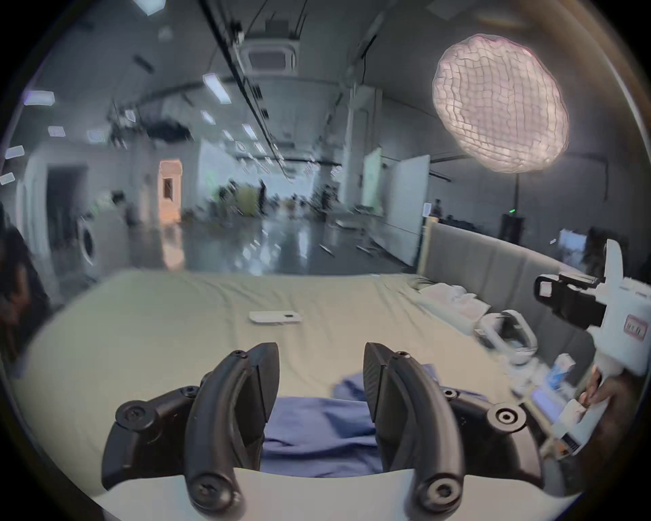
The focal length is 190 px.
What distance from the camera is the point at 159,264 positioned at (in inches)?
88.71

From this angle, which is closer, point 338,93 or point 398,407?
point 398,407

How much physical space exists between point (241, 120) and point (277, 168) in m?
2.432

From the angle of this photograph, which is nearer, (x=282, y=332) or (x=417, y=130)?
(x=282, y=332)

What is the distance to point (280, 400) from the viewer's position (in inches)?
13.16

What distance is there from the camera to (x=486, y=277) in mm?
682

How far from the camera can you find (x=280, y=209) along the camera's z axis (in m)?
6.638

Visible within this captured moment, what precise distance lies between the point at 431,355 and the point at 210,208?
7.274 metres

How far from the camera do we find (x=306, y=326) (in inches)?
24.05

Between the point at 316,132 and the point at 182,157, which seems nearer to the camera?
the point at 182,157

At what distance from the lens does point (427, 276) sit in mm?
1131

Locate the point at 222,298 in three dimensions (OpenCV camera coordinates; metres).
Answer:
(-0.417, 0.153, 0.701)

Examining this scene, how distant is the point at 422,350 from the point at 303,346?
0.367 m

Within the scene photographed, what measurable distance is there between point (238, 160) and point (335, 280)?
22.202 ft

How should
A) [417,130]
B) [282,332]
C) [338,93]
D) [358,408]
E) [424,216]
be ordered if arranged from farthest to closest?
[417,130] → [338,93] → [424,216] → [282,332] → [358,408]

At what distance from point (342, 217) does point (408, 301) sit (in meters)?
2.697

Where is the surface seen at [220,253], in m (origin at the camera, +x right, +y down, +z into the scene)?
(-1.824, -0.141, 3.031)

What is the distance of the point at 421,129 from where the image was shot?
5579mm

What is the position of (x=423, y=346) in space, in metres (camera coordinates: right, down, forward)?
(0.313, 0.273, 0.528)

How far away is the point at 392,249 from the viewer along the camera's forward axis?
358.3cm

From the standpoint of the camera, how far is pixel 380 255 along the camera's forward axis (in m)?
3.586

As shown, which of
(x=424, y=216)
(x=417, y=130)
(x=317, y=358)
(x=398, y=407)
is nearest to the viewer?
(x=398, y=407)

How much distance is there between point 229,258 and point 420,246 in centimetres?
301.2
